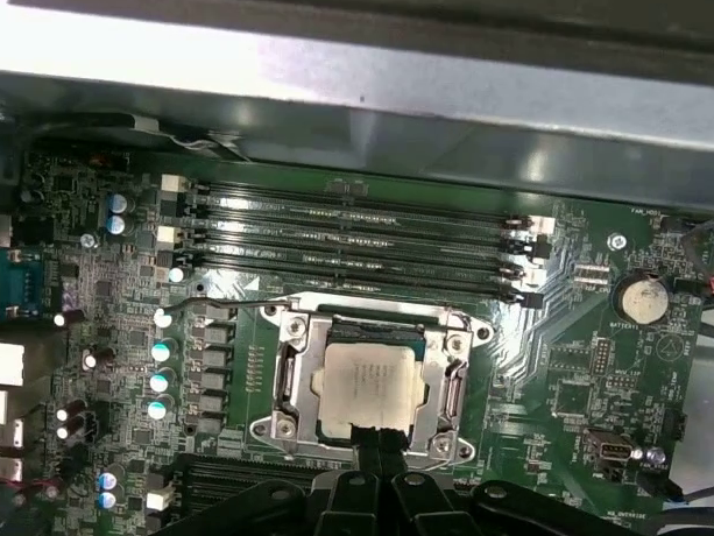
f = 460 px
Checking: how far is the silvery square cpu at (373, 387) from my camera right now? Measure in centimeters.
It's 20.2 cm away.

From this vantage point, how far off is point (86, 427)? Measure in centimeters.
Point (86, 427) sits about 20.0 cm away.

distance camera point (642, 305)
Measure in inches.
Maybe 8.0 in.

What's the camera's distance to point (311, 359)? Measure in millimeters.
Estimated at 201 mm.

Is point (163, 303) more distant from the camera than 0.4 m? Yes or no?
no

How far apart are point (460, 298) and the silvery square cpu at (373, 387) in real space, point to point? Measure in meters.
About 0.055 m, straight-line.

